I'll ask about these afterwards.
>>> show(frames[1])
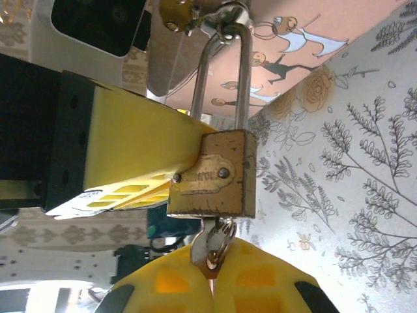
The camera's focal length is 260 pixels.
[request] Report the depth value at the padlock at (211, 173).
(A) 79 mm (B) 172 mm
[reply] (A) 79 mm
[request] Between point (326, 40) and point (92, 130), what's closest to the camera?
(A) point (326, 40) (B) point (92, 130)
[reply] (B) point (92, 130)
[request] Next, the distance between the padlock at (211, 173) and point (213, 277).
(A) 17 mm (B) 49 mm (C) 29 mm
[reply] (C) 29 mm
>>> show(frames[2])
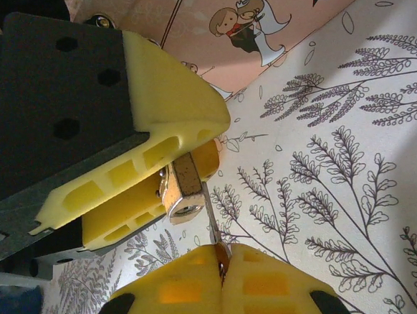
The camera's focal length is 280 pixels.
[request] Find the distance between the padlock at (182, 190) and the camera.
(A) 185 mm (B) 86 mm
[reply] (B) 86 mm
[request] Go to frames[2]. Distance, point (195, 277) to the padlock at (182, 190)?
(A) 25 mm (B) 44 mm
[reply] (A) 25 mm
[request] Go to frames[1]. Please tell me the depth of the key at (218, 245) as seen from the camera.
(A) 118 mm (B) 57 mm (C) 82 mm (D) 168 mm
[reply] (C) 82 mm
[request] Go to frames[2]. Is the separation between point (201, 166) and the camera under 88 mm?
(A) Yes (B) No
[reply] (B) No
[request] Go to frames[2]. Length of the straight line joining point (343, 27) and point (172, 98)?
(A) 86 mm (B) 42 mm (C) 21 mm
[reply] (A) 86 mm
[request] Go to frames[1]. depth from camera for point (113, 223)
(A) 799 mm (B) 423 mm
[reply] (A) 799 mm
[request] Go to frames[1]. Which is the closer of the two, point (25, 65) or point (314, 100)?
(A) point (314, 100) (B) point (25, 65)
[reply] (B) point (25, 65)
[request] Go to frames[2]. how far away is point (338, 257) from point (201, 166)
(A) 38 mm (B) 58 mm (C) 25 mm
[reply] (B) 58 mm
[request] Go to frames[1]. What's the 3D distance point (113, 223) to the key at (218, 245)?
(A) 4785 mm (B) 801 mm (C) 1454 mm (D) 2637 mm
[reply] (B) 801 mm
